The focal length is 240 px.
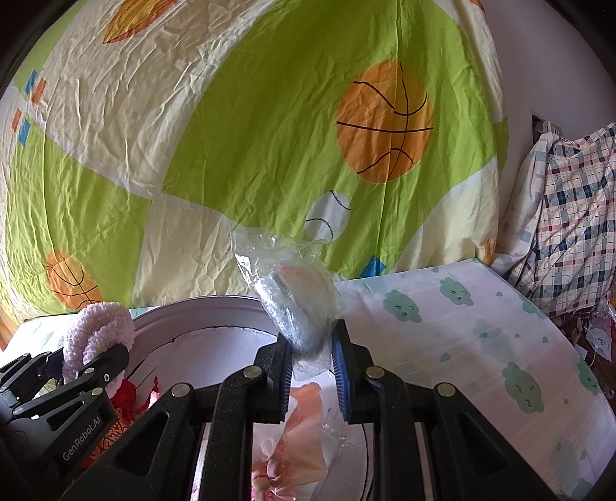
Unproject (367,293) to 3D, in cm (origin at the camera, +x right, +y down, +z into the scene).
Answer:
(7.6, 3.7, 31.2)

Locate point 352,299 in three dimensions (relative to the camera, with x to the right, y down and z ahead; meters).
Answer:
(0.055, 0.045, 0.304)

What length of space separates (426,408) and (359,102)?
29.1 cm

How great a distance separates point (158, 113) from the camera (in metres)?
0.181

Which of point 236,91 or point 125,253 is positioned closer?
point 236,91

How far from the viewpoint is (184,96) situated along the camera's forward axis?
178 millimetres

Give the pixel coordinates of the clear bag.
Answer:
[296, 292]

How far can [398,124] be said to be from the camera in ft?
0.792

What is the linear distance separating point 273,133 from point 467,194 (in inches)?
10.82

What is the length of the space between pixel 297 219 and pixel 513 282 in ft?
1.425

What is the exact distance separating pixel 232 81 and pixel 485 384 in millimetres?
404

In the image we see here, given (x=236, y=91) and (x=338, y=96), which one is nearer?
(x=236, y=91)

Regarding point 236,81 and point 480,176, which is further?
point 480,176

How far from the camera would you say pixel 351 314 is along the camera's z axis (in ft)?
0.925

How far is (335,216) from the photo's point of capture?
0.973ft

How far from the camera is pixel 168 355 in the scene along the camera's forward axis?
0.223 m

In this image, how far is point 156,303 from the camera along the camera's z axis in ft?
1.087

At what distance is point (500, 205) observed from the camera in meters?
0.331
